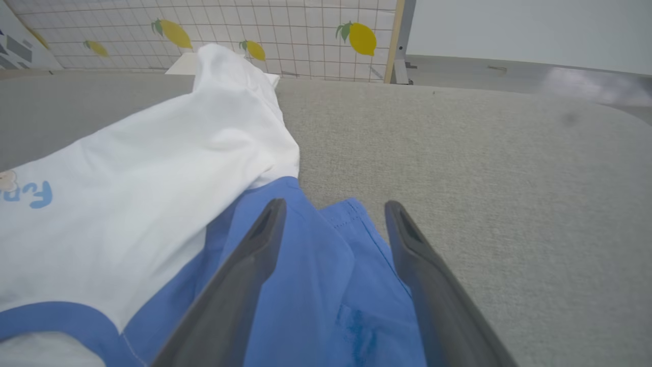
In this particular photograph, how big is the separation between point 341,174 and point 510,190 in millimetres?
146

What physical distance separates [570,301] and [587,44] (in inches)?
43.35

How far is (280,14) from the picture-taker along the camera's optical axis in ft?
2.28

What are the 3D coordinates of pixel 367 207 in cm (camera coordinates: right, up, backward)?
(3.3, -2.0, -20.3)

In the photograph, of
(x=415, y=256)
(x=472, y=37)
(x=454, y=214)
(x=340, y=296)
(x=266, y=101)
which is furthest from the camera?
(x=472, y=37)

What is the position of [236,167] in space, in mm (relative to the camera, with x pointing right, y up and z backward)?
(-73, 12, -203)

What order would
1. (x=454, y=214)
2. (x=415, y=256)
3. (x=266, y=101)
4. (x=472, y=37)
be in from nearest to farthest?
1. (x=415, y=256)
2. (x=454, y=214)
3. (x=266, y=101)
4. (x=472, y=37)

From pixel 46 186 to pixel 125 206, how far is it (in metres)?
0.08

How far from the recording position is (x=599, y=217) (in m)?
0.20

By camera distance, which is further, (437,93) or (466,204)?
(437,93)

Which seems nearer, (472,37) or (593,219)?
(593,219)

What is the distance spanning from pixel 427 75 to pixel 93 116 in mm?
1013

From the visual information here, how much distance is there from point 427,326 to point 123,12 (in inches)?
42.71

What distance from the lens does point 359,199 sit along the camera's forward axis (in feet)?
0.68

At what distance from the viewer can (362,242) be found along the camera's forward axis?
18.1 centimetres

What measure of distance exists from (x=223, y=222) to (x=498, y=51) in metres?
1.08

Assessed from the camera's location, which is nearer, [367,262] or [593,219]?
[367,262]

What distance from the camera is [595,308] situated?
0.16 m

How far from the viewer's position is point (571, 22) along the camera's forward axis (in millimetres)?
757

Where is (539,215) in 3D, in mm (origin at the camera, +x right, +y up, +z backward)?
(173, -26, -200)

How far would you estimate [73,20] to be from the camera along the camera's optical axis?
0.76 metres

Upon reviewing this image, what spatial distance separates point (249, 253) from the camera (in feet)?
0.26

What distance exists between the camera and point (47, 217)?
182mm
